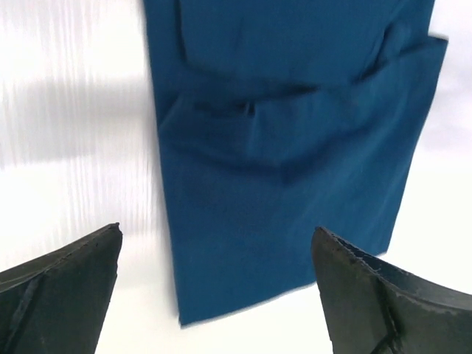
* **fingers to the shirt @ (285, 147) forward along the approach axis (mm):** 86
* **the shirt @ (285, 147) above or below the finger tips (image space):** above
